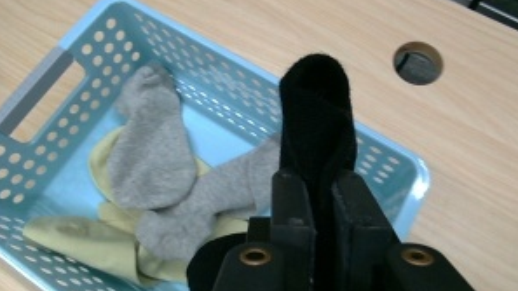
Input: Along the viewing direction, how far away is the yellow cloth at (95,241)?
Output: The yellow cloth at (95,241) sits about 28.8 centimeters away.
Input: Determine whether the soft grey sock at (150,164) is narrower than 3 centimeters. Return a boolean.
Output: false
Input: Please estimate how far the yellow cloth at (95,241) lies from the soft grey sock at (150,164).
Output: Just about 7.9 centimeters.
Input: How far does the soft grey sock at (150,164) lie from the point of view of this shot?
Output: 33.1 centimeters or so.
